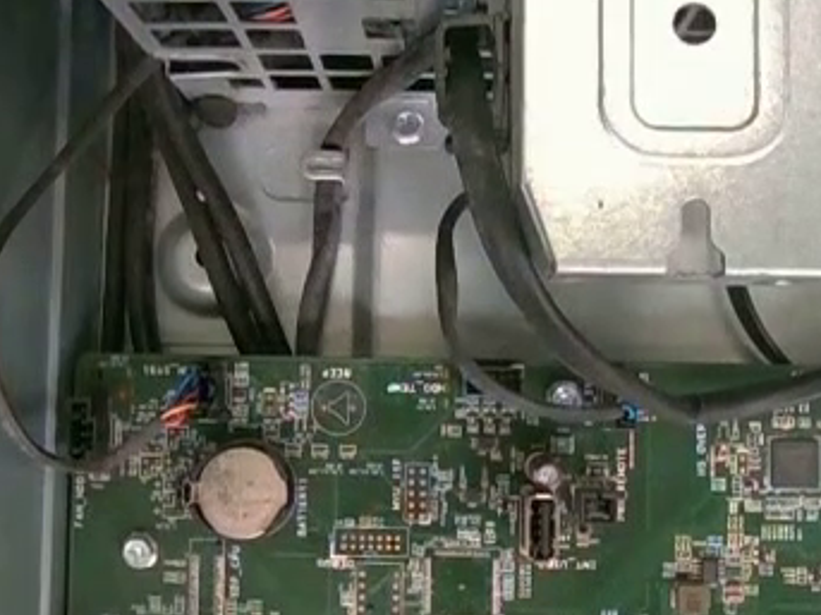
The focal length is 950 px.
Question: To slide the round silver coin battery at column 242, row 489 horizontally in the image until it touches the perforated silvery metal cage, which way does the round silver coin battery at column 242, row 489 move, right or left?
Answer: right

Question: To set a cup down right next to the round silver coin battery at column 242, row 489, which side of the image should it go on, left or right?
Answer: left

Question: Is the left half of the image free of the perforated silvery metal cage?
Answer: yes

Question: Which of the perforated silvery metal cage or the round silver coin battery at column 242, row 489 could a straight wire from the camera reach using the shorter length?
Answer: the perforated silvery metal cage

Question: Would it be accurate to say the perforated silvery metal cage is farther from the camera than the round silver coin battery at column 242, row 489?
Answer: no

